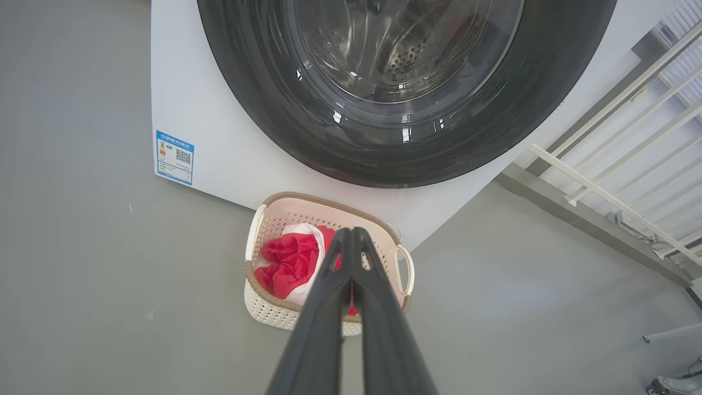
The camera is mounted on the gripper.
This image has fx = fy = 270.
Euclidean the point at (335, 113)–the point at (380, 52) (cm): 11.4
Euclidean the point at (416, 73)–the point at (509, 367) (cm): 69.0
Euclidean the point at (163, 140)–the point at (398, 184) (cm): 42.8
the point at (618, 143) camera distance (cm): 130.3
